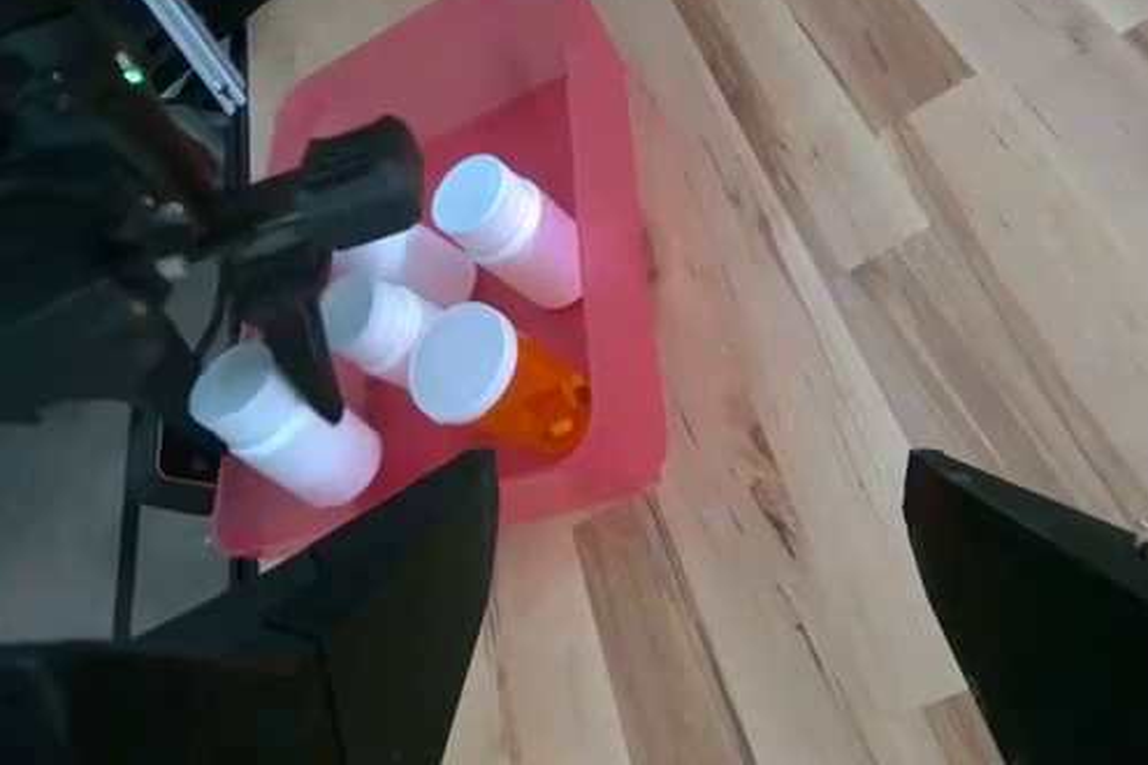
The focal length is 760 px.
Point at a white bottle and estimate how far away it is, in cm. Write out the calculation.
Position in the image: (497, 216)
Edge pixels: (488, 270), (542, 195)
Size in pixels = √((542 − 488)² + (270 − 195)²) = 92 px
Physical size ≈ 3.8 cm
Depth = focal length × physical size / size in pixels = 760 × 3.8 / 92 = 31.4 cm
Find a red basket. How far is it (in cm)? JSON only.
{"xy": [497, 68], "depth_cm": 39.8}
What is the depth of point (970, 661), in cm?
9.0
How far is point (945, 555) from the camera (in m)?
0.095
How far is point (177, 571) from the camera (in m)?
1.808
